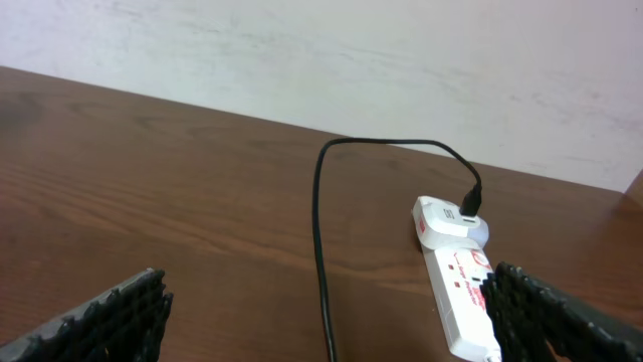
Looking at the image, is the white adapter near (452, 232) situated on the gripper's left or right?
A) left B) right
B)
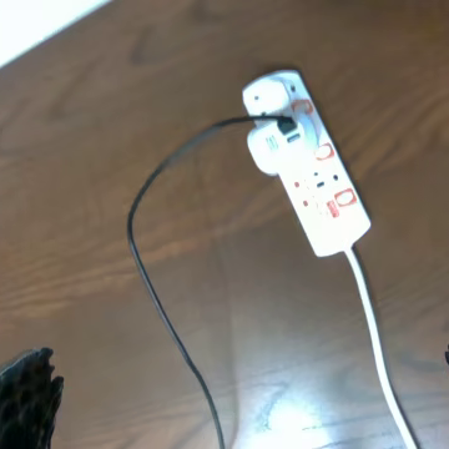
Looking at the image, is the white adapter near (296, 155) situated on the gripper's left or right?
A) right B) left
A)
